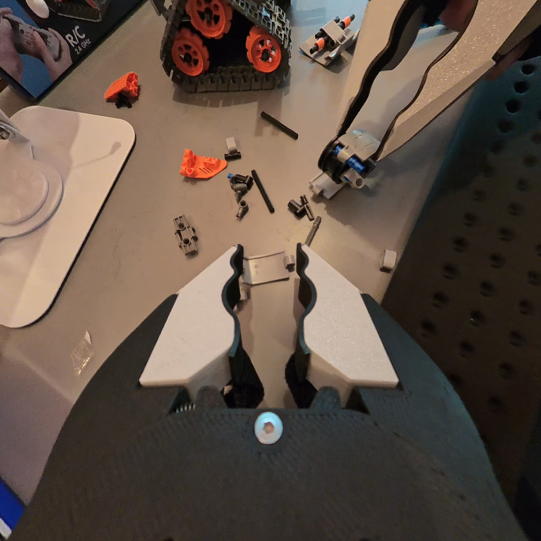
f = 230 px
> Quick sanity check: the point at (354, 388) more than 40 mm out from the camera? Yes or no?
yes
> Quick one: the point at (420, 363) nearer the lens than the point at (540, 150)? Yes or no?
yes
> How far from the camera would you say the point at (10, 145) is in mm?
244
> What's the range from the camera to the point at (232, 335) in mm?
75
> distance camera the point at (393, 287)
[mm]
166
> Measure the point at (10, 145) to the point at (344, 359), straight line. [mm]
385
